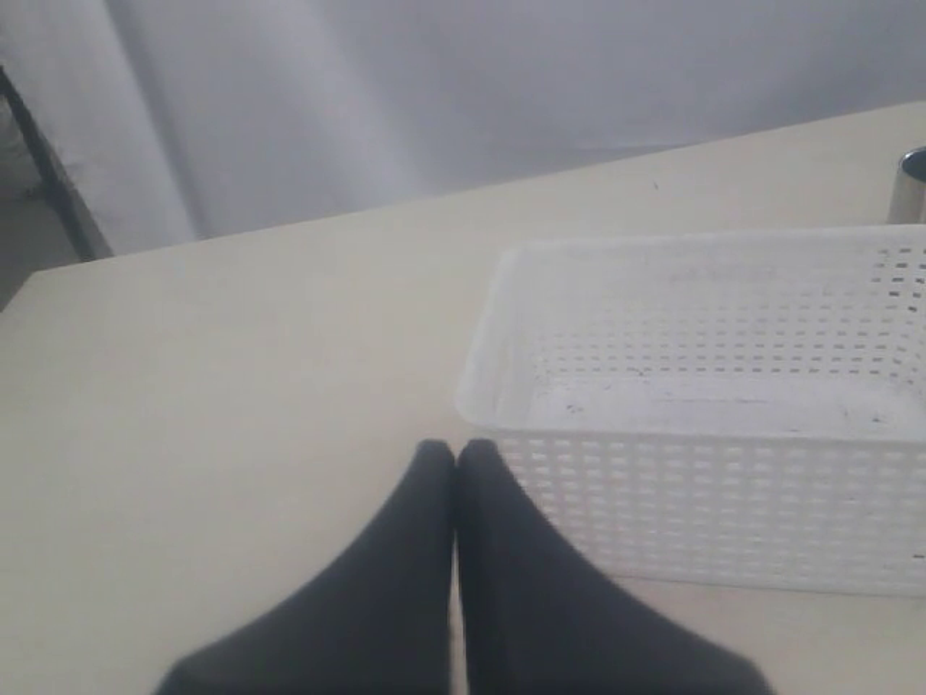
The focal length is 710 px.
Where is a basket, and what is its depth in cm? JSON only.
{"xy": [702, 398], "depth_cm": 39.1}
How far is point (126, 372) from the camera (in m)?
0.52
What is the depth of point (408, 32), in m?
0.85
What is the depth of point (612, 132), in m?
0.94
